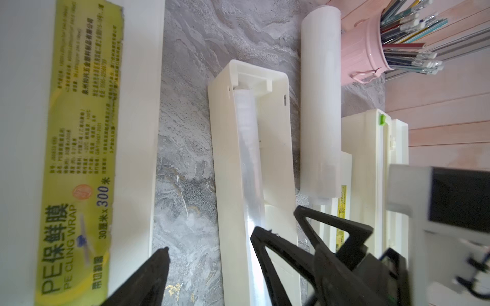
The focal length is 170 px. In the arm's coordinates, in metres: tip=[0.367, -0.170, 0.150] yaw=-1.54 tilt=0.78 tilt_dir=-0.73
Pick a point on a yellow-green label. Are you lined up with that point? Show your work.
Yellow-green label: pixel (72, 276)
Spot straight below the gripper: (178, 207)
Gap right in the image ≈ -0.076 m
Gap up in the image ≈ -0.010 m
Image right, in the arm's axes = (cos(yaw), sin(yaw)) = (cos(-1.54), sin(-1.54)) = (0.031, -1.000)
Image up, in the arm's axes = (-sin(yaw), cos(yaw)) = (1.000, 0.031)
Move = gap right × image right + gap up × image up = -0.076 × (0.031, -1.000) + (-0.010) × (1.000, 0.031) = (-0.012, 0.076) m
Goal = tip + move = (0.367, -0.170) + (-0.012, 0.076) = (0.355, -0.094) m
Length of the move = √((-0.012)² + 0.076²) = 0.077 m
Lined up (within 0.02 m)? 0.077 ≥ 0.02, so no
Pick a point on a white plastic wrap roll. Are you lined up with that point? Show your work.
White plastic wrap roll: pixel (320, 26)
Spot straight below the gripper: (178, 207)
Gap right in the image ≈ 0.211 m
Gap up in the image ≈ 0.265 m
Image right, in the arm's axes = (cos(yaw), sin(yaw)) = (cos(-1.54), sin(-1.54)) = (0.031, -1.000)
Image up, in the arm's axes = (-sin(yaw), cos(yaw)) = (1.000, 0.031)
Move = gap right × image right + gap up × image up = 0.211 × (0.031, -1.000) + 0.265 × (1.000, 0.031) = (0.272, -0.203) m
Goal = tip + move = (0.367, -0.170) + (0.272, -0.203) = (0.639, -0.373) m
Length of the move = √(0.272² + (-0.203)²) = 0.339 m
Lined up (within 0.02 m)? 0.339 ≥ 0.02, so no
